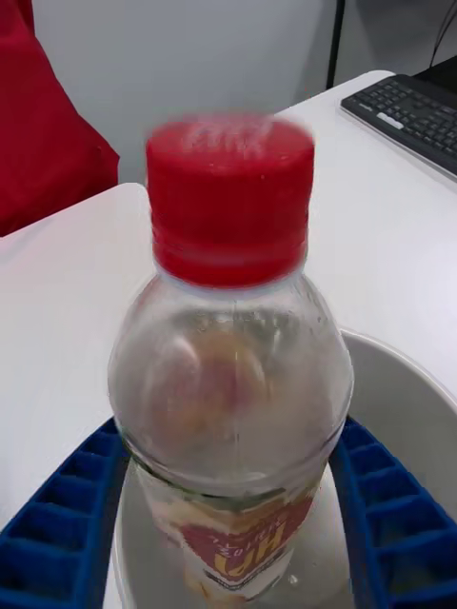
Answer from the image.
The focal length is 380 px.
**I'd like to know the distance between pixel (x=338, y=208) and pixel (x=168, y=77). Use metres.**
1.174 metres

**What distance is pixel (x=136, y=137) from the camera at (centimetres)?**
154.3 centimetres

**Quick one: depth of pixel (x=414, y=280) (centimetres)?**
53.4 centimetres

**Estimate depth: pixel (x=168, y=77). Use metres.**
1.440 metres

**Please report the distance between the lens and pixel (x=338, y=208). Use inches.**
24.3 inches

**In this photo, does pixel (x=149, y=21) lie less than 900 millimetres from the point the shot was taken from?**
no

